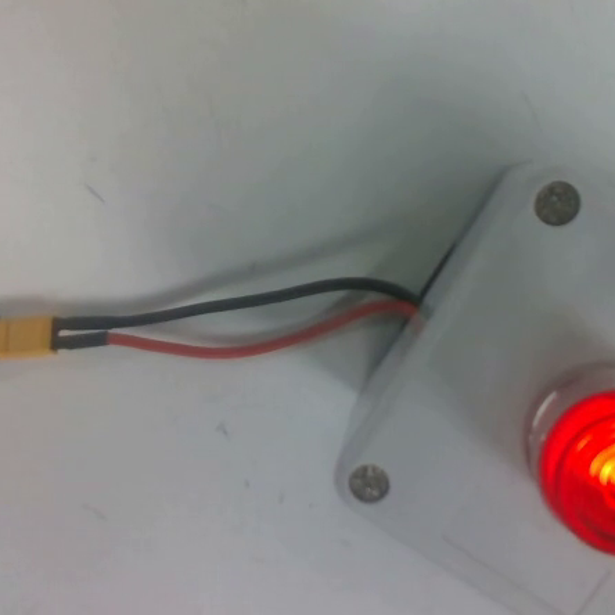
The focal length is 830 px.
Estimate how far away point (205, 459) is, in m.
0.227
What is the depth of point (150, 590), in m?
0.234
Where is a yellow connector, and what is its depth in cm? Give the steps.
Location: (20, 337)
Endpoints: (20, 317), (23, 357)
Size in pixels = √((23 − 20)² + (357 − 317)²) = 40 px
Actual size ≈ 1.1 cm
Distance = focal length × actual size ÷ size in pixels = 830 × 1.1 ÷ 40 = 22.8 cm
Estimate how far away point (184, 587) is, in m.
0.233
